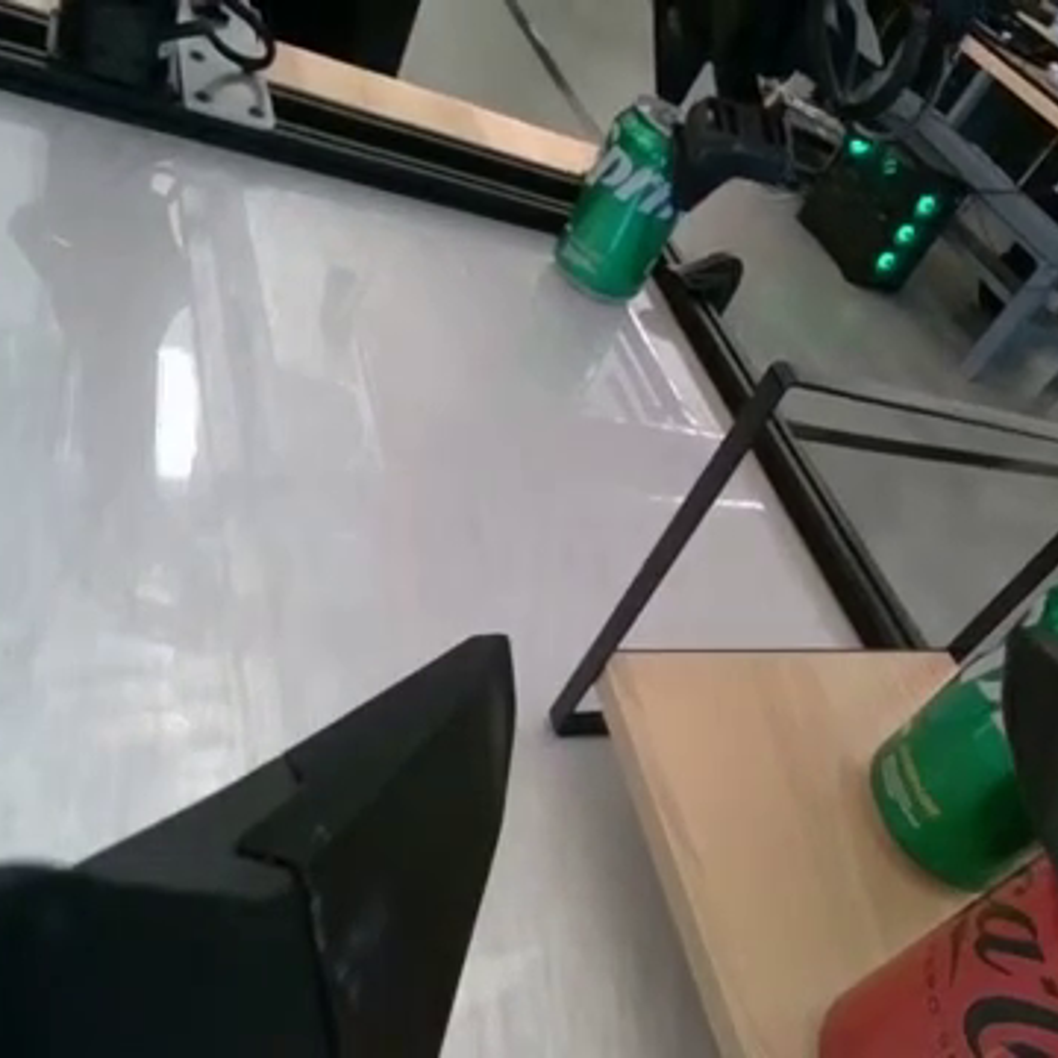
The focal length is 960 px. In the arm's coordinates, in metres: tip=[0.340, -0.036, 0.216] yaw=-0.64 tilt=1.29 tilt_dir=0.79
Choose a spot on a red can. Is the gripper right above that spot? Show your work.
Red can: pixel (991, 988)
Spot straight below the gripper: below the image
Offset right in the image ~ 0.123 m
Offset up in the image ~ 0.033 m
Image right, in the arm's axes = (cos(yaw), sin(yaw)) = (cos(-0.64), sin(-0.64)) = (0.802, -0.597)
Image up, in the arm's axes = (-sin(yaw), cos(yaw)) = (0.597, 0.802)
Move = offset right * image right + offset up * image up = 0.123 * (0.802, -0.597) + 0.033 * (0.597, 0.802) = (0.118, -0.047) m
New position = tip + move = (0.340, -0.036) + (0.118, -0.047) = (0.458, -0.083) m
Distance to move = sqrt(0.118**2 + (-0.047)**2) = 0.127 m
Lined up (within 0.02 m)? 0.127 >= 0.02, so no
